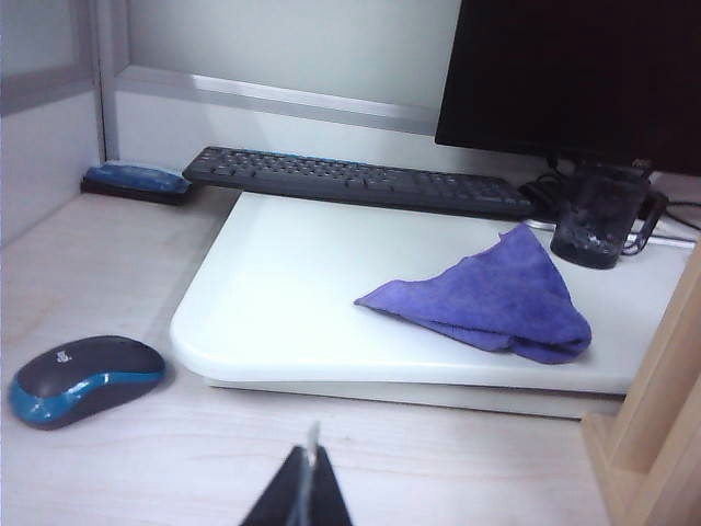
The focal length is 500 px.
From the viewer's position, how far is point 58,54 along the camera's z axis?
577 mm

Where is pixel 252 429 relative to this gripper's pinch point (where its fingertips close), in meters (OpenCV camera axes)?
(-0.064, 0.074, 0.243)

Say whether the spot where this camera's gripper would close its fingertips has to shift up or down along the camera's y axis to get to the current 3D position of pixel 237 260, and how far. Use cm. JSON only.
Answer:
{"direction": "up", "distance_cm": 4.2}

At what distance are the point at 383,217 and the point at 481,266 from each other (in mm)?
194

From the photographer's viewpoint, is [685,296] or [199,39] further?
[199,39]

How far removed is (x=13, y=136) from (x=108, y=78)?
21.7 centimetres

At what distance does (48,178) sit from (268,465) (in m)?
0.460

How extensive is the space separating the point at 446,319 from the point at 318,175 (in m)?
0.333

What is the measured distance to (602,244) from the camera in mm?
522

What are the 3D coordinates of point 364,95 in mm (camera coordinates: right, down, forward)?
(6, -249, 735)

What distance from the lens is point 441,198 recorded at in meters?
0.625

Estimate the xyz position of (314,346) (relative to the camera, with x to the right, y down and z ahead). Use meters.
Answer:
(-0.031, 0.057, 0.344)

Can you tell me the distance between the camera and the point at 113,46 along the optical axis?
0.670 metres

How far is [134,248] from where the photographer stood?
21.47 inches

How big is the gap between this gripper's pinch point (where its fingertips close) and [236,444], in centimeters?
25.3

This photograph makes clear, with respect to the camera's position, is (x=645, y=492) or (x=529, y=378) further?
(x=529, y=378)

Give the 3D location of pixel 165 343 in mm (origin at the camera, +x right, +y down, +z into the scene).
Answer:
(-158, 65, 407)

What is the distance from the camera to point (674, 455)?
26.1cm

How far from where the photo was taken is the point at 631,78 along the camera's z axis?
0.598 m

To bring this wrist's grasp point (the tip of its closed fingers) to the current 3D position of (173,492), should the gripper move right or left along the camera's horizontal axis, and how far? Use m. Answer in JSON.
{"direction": "left", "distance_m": 0.098}

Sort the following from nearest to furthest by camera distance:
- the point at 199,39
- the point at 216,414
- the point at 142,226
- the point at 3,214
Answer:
the point at 216,414
the point at 3,214
the point at 142,226
the point at 199,39

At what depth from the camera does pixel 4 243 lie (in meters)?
0.503

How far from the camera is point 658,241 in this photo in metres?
0.636

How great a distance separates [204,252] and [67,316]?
6.60 inches

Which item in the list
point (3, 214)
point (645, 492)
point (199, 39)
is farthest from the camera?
point (199, 39)

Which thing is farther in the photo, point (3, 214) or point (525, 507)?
point (3, 214)

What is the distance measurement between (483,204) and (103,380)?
1.544 feet
